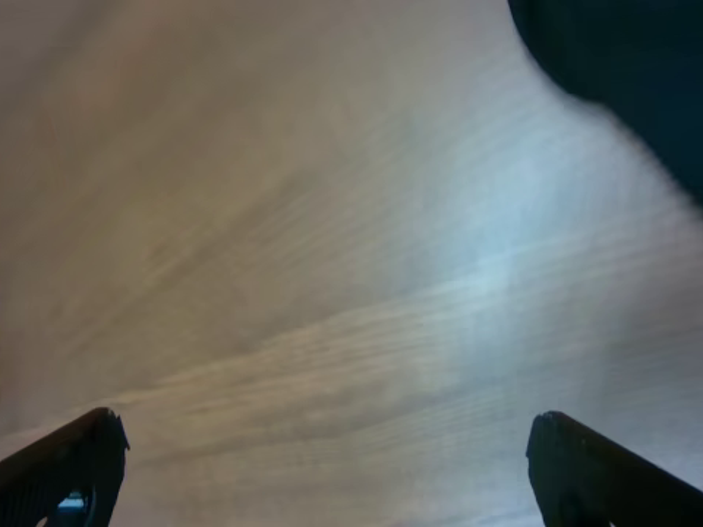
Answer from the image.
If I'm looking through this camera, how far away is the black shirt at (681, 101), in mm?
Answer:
Around 258 millimeters.
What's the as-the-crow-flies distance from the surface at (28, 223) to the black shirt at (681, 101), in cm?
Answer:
That's roughly 62.8 centimeters.
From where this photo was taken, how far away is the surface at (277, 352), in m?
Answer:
Maybe 0.401 meters.
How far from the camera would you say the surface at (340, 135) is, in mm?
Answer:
Looks like 360 millimeters.
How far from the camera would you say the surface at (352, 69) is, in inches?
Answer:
It's roughly 13.8 inches from the lens.
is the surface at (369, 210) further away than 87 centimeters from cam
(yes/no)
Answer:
no
